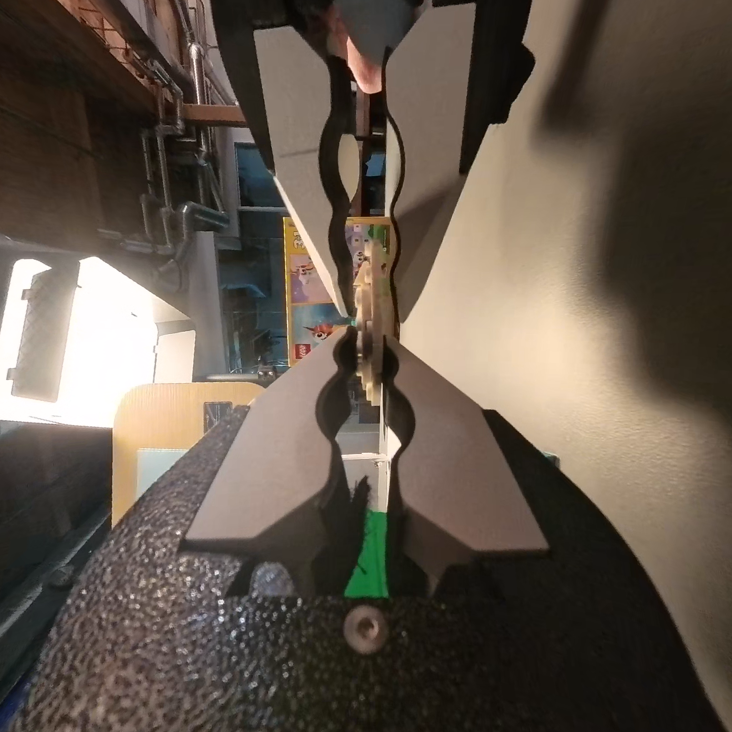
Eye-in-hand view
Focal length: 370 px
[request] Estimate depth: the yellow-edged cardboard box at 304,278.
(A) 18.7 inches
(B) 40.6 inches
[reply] (A) 18.7 inches
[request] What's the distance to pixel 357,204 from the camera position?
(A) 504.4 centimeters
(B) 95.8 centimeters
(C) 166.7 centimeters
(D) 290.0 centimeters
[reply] (C) 166.7 centimeters
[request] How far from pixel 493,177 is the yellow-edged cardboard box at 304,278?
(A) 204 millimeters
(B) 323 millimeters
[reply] (B) 323 millimeters
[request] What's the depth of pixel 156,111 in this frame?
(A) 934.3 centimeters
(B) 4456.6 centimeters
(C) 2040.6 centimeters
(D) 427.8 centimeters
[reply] (D) 427.8 centimeters
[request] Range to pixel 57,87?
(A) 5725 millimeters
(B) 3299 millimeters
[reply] (B) 3299 millimeters
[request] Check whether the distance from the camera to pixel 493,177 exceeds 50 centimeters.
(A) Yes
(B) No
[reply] (B) No
